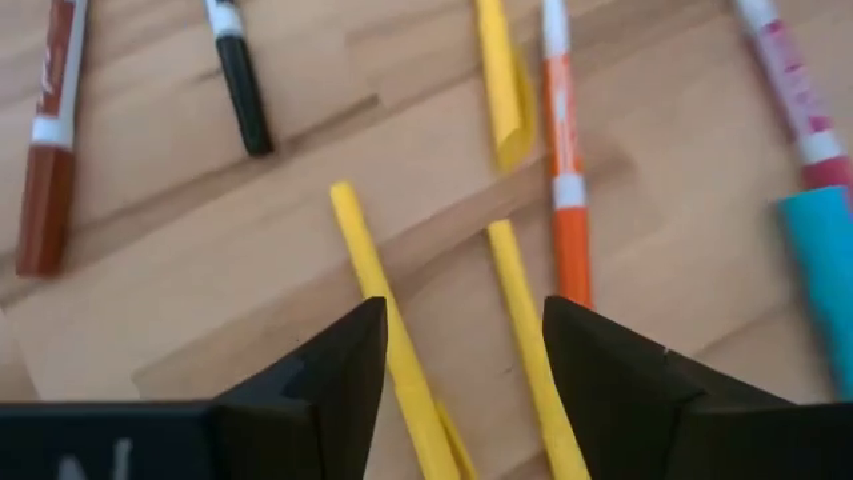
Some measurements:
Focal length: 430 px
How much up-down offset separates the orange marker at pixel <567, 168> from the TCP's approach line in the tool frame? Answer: up 2.7 cm
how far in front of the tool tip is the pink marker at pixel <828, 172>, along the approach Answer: 7.0 cm
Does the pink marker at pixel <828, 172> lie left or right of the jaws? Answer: right
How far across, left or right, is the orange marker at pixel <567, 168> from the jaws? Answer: right 4.1 cm
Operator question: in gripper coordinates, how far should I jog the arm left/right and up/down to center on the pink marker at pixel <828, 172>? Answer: right 14.5 cm / up 2.5 cm
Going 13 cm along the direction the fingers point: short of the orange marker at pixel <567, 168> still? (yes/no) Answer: no
